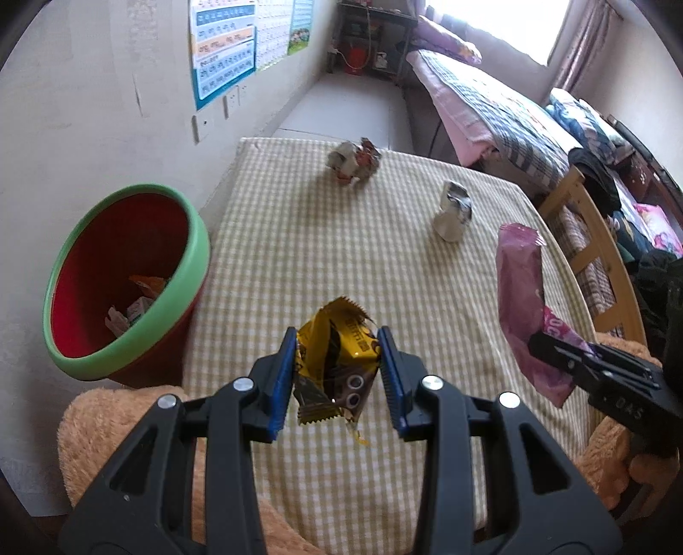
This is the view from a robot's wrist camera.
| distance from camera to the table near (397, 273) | 28 centimeters |
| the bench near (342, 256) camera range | 28 centimeters |
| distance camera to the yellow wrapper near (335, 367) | 10 centimeters |
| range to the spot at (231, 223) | 28 centimeters |
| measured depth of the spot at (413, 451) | 18 centimeters |
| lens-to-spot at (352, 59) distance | 185 centimeters |
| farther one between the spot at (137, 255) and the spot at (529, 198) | The spot at (529, 198) |
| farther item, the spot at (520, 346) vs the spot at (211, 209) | The spot at (211, 209) |
